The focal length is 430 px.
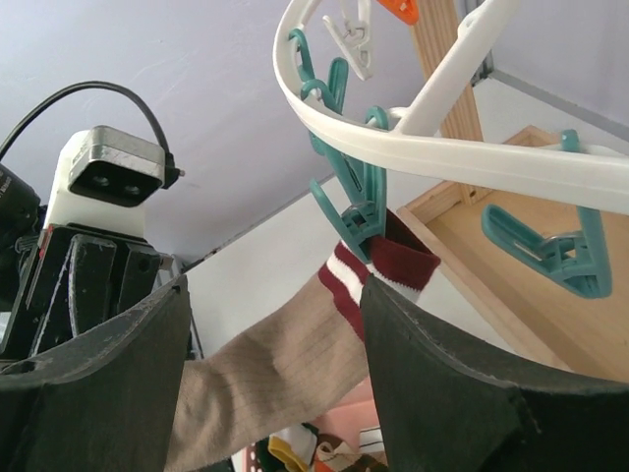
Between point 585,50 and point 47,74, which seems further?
point 585,50

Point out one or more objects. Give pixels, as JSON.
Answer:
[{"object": "teal clip", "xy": [362, 211]}]

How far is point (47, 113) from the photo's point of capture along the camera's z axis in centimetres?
61.0

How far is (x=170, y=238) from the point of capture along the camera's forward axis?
83.6 centimetres

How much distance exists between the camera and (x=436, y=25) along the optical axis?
0.447 metres

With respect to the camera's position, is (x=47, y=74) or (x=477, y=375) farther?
(x=47, y=74)

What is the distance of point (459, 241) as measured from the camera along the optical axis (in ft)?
2.062

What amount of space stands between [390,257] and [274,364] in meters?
0.094

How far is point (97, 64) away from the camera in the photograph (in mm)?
600

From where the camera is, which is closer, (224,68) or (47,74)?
(47,74)

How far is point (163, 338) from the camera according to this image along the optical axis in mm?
108

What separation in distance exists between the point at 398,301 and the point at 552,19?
735 millimetres

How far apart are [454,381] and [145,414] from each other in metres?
0.068

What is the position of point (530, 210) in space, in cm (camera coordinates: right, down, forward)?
(30.0, -3.5, 61.7)

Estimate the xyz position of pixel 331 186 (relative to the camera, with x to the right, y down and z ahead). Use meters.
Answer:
(0.030, -0.094, 0.812)

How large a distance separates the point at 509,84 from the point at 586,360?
1.738 feet

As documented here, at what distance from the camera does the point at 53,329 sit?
222 mm

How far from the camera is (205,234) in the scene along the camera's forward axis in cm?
86.2
